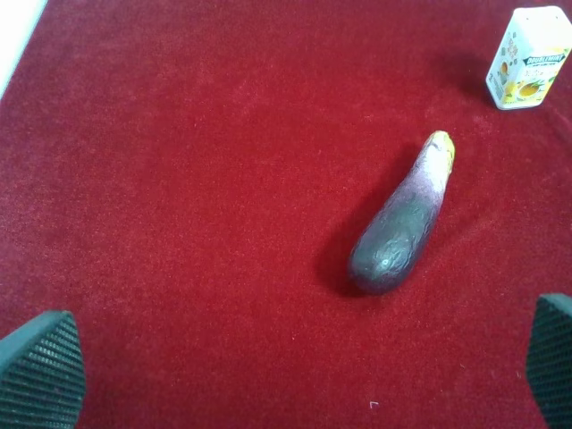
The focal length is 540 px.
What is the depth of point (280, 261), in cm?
40.5
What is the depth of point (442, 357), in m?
0.37
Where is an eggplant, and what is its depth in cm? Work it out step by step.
Pixel: (386, 254)
Edge pixels: (387, 200), (432, 230)
Size in the image = √((432 - 387)² + (230 - 200)²) = 54 px
Physical size ≈ 3.8 cm
Depth = focal length · physical size / size in the image = 540 · 3.8 / 54 = 38.0 cm
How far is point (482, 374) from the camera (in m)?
0.37
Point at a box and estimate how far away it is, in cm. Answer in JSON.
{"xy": [534, 46], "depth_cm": 44.0}
